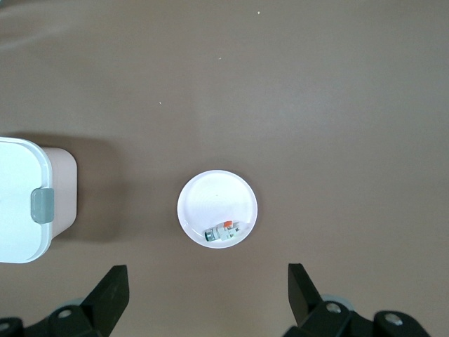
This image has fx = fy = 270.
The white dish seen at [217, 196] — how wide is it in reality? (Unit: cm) Roughly 18.3 cm
